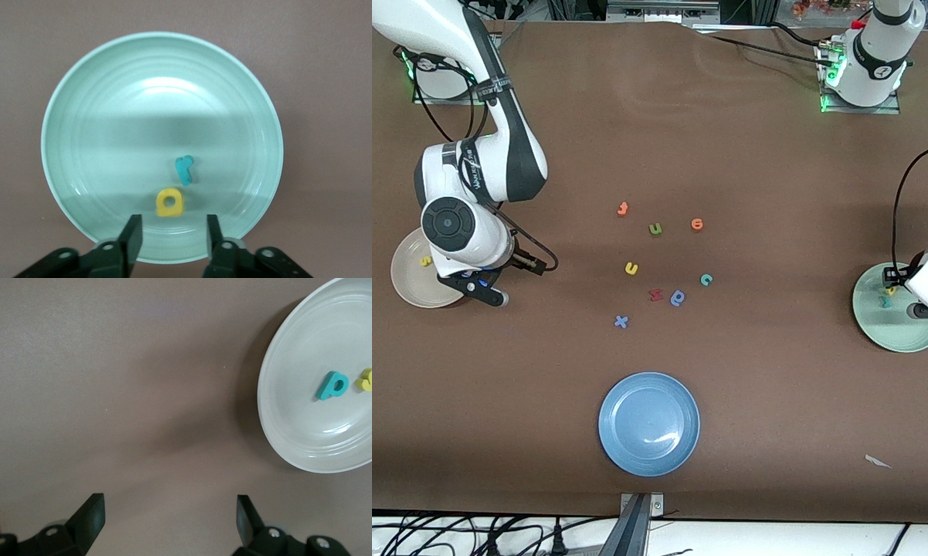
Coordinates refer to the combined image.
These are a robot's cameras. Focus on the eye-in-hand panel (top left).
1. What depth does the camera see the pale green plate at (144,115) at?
About 19.5 centimeters.
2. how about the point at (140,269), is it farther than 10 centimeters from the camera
yes
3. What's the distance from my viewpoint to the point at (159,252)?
Estimated at 20.8 centimeters.
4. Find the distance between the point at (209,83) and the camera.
It's 18.6 centimeters away.
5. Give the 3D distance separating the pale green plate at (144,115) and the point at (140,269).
Looks like 16.3 centimeters.
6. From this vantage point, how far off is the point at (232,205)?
Roughly 20.7 centimeters.
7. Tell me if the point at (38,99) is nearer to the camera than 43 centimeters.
yes
